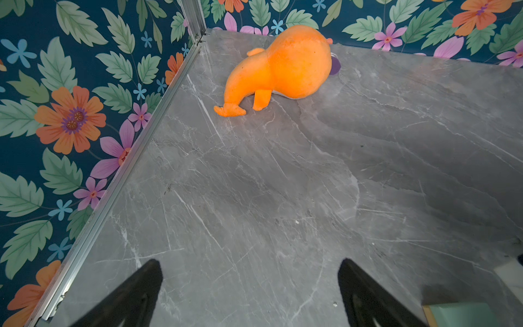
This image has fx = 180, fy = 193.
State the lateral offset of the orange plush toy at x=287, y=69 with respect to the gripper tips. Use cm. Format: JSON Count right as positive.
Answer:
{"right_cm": 5.8}
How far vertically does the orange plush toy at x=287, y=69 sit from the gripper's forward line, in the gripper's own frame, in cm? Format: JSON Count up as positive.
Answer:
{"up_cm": 8.1}
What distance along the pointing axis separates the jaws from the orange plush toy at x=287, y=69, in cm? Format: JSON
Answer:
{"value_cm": 27.9}
